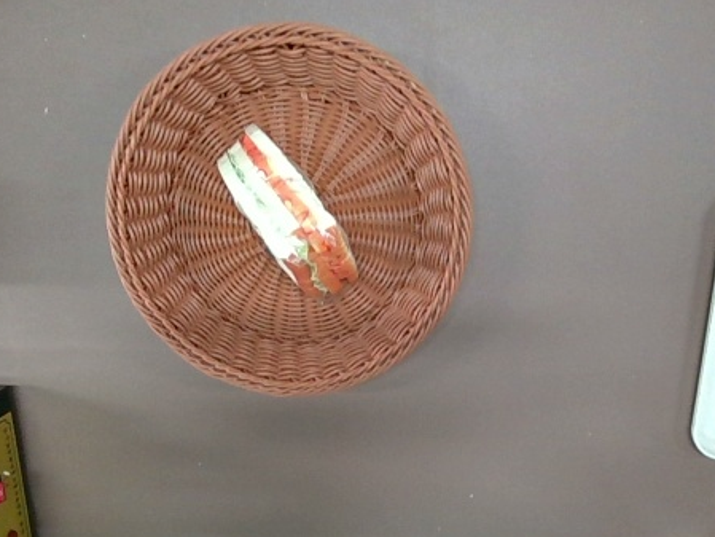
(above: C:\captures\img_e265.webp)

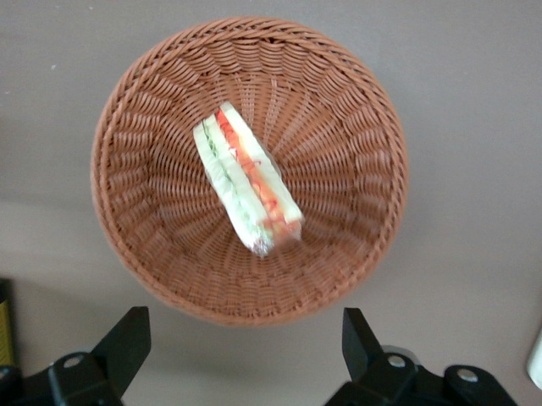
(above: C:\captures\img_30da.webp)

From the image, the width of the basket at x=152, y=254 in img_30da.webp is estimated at 11.3 inches.
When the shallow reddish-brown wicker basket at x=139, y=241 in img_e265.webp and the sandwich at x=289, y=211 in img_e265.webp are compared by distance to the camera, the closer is the sandwich.
